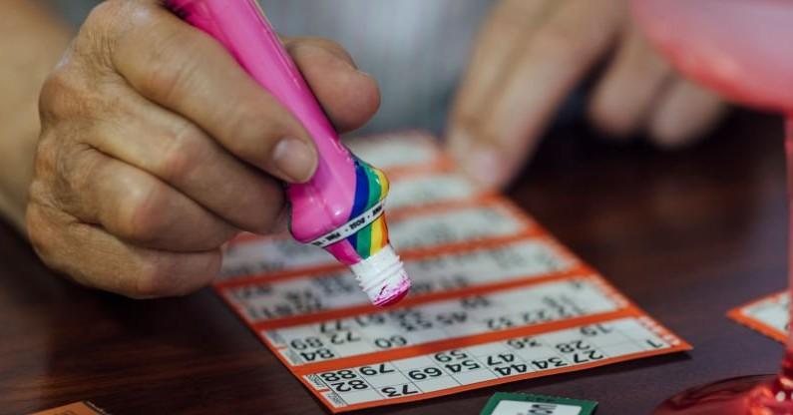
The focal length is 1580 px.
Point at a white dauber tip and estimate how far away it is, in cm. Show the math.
Location: (382, 277)
Endpoints: (370, 256), (396, 301)
Span in the image = sqrt((396 - 370)^2 + (301 - 256)^2) = 52 px
Physical span: about 1.7 cm
Distance = focal length * physical span / span in the image = 1580 * 1.7 / 52 = 51.7 cm
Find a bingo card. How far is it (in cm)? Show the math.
Location: (450, 299)
Endpoints: (214, 287), (689, 347)
Span in the image = sqrt((689 - 214)^2 + (347 - 287)^2) = 479 px
Physical span: about 18.6 cm
Distance = focal length * physical span / span in the image = 1580 * 18.6 / 479 = 61.4 cm
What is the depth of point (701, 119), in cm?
79.8
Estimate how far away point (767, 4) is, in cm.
43.8
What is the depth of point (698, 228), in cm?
69.3
